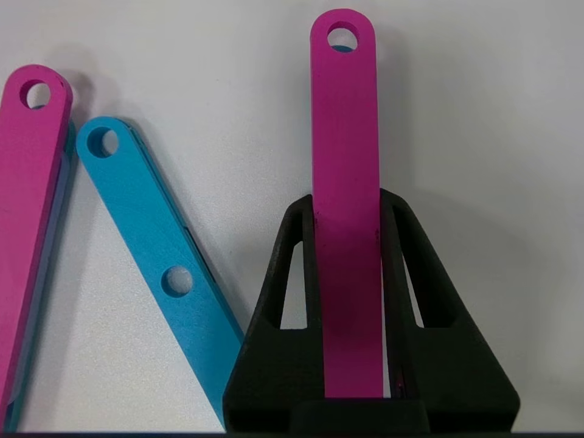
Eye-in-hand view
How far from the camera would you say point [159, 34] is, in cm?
13.8 centimeters
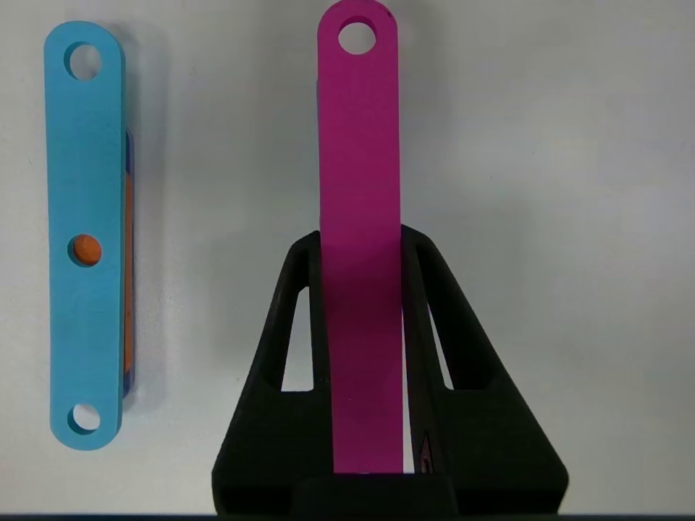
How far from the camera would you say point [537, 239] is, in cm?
15.1 centimeters
